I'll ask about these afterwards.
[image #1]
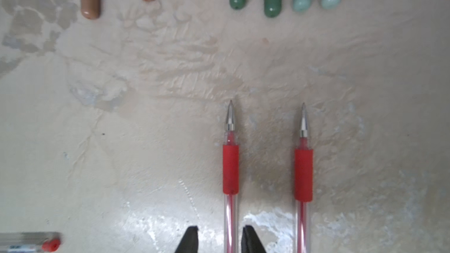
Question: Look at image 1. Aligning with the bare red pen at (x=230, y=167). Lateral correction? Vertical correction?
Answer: 8 mm right / 10 mm up.

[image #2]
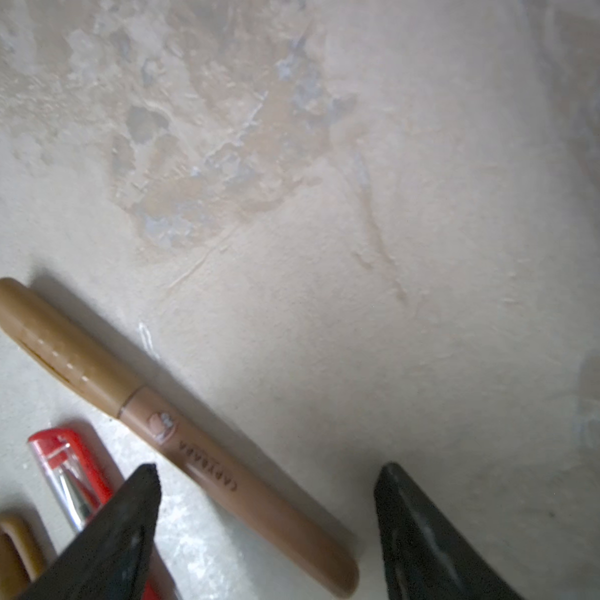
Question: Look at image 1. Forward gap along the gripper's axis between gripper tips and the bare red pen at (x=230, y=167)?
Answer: Roughly 40 mm.

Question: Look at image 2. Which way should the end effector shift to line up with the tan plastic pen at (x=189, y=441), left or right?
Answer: Left.

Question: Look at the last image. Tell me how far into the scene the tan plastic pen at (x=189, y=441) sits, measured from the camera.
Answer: Roughly 100 mm.

